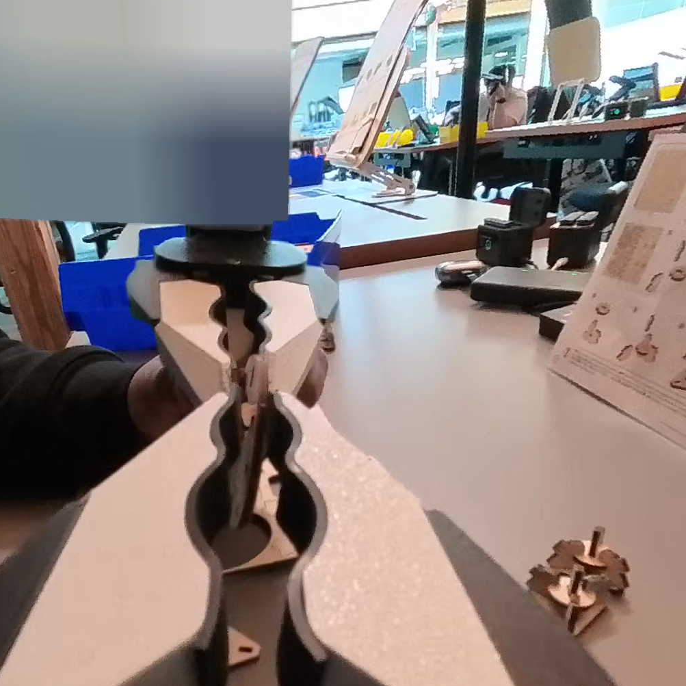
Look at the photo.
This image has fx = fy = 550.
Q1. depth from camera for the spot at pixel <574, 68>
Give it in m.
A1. Maybe 2.782 m.

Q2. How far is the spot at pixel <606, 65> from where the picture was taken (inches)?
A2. It's 234.5 in away.

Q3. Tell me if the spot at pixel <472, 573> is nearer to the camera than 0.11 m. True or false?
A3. true

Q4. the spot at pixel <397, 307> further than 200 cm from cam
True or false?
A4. false

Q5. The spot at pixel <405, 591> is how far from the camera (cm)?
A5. The depth is 7.5 cm.

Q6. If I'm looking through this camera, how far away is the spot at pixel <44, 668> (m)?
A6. Somewhere near 0.056 m.

